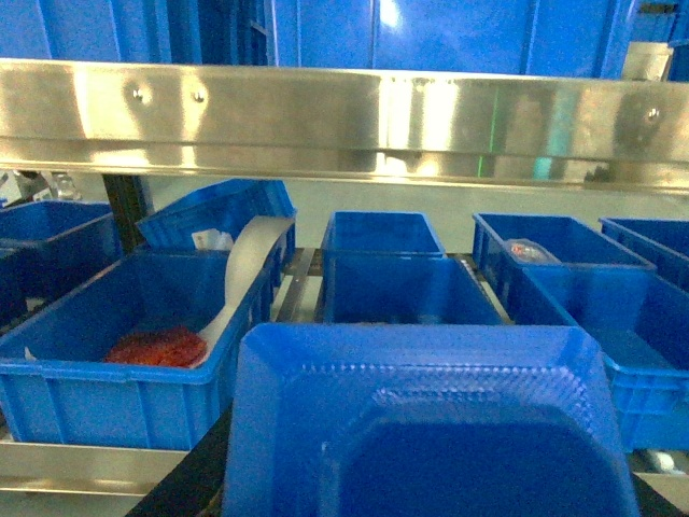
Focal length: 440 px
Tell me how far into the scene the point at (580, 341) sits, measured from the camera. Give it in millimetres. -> ~82 millimetres.
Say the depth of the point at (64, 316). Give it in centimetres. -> ~80.2 centimetres.
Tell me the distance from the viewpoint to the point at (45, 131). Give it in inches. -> ~15.9 inches.
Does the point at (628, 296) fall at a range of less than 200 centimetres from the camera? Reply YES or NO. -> YES.
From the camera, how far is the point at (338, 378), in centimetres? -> ~7.7 centimetres.
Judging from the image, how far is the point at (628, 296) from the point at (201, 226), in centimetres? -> ~106.5 centimetres.
